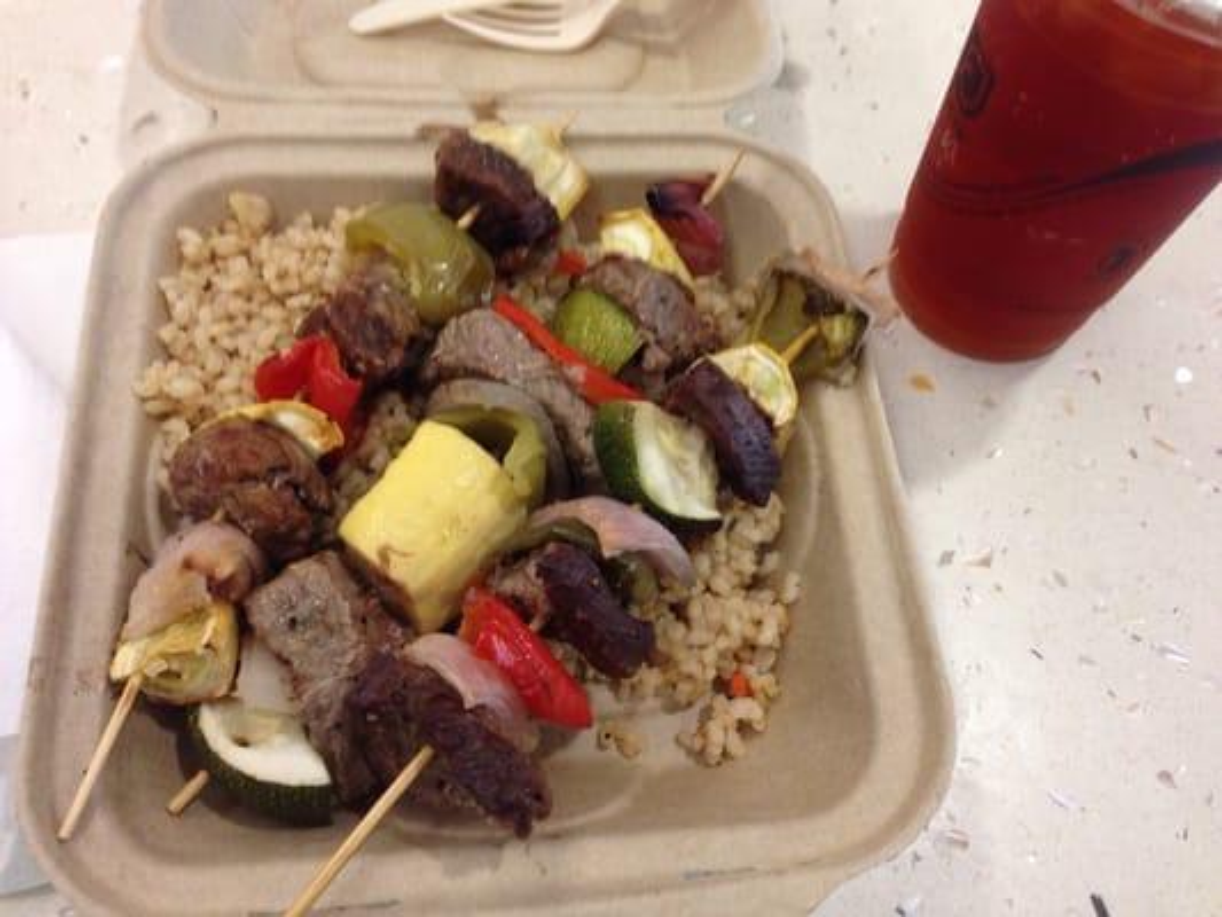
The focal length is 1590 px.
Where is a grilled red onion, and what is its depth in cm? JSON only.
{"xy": [624, 533], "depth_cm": 38.9}
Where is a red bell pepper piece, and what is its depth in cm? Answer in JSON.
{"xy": [567, 356], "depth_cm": 43.1}
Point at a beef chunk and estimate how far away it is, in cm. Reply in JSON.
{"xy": [326, 654], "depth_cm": 38.6}
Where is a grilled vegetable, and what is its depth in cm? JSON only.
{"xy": [434, 521], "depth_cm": 38.9}
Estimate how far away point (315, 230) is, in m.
0.463
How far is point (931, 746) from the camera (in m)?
0.381
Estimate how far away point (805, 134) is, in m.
0.552
